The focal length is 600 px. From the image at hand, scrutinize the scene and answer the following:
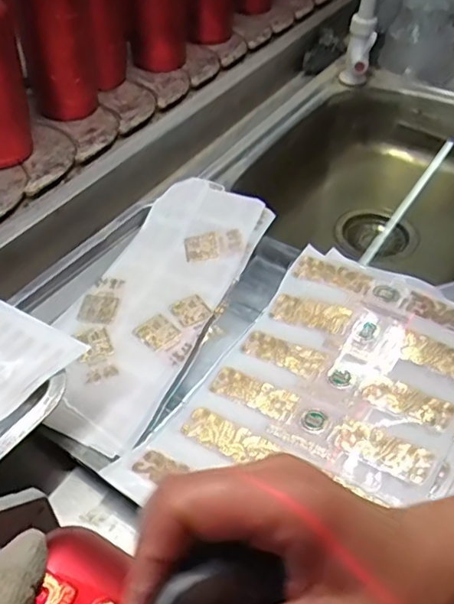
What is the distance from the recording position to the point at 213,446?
0.445 m

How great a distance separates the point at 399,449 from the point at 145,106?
0.529m

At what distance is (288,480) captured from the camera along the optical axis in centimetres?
21.0

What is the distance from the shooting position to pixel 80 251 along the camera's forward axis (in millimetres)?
595

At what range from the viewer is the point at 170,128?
719 millimetres

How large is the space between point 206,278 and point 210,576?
0.383 metres

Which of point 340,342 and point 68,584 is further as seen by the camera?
point 340,342

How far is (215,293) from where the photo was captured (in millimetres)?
557

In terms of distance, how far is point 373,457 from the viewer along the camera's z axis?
428 mm

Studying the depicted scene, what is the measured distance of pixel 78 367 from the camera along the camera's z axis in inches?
19.31

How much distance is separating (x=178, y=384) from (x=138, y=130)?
37.5 centimetres

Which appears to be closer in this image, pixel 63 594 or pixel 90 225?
pixel 63 594

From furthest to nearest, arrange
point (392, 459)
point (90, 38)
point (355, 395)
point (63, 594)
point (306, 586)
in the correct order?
point (90, 38) → point (355, 395) → point (392, 459) → point (63, 594) → point (306, 586)

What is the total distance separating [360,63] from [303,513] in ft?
2.437

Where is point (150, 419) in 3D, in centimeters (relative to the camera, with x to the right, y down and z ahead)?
(-5.9, 9.1, 46.2)

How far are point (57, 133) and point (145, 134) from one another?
108mm

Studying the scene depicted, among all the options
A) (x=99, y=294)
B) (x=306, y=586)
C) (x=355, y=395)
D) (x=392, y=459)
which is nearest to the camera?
(x=306, y=586)

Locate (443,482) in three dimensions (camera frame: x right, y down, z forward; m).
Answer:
(0.145, 0.121, 0.403)

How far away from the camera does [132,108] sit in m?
0.755

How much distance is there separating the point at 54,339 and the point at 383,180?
0.595 metres

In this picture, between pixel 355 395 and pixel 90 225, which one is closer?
pixel 355 395

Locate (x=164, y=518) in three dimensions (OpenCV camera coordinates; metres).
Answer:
(-0.021, 0.072, 0.198)

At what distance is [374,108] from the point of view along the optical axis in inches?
35.86
